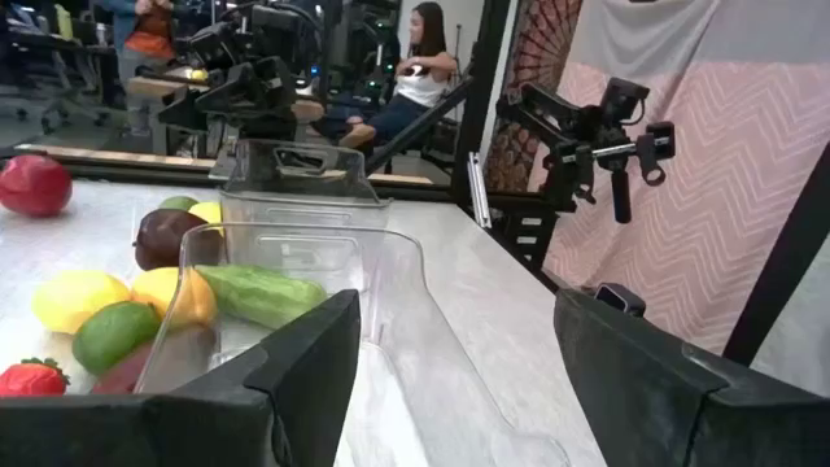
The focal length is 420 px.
Input: If the items were numbered upward starting from the bottom of the picture, which of the lemon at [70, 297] or the strawberry at [30, 378] gets the smaller number? Return JSON.
Output: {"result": "the strawberry"}
Input: If you had to nudge the lemon into the gripper's reach, which direction, right or left, in the camera frame would you nudge it? Return JSON.
Output: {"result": "right"}
Input: After a vertical cut through the gripper's center, which piece, right or left, should I keep to hold on to the lemon? Return JSON.
Output: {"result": "left"}
Input: Reading the image line by line, starting at the top like a page of text, which of the lemon or the strawberry at [30, 378] comes later? Return JSON.
Output: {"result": "the strawberry"}
Input: Swiping the strawberry at [30, 378] away from the gripper: right or left, from the camera's view? Return JSON.
Output: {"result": "left"}
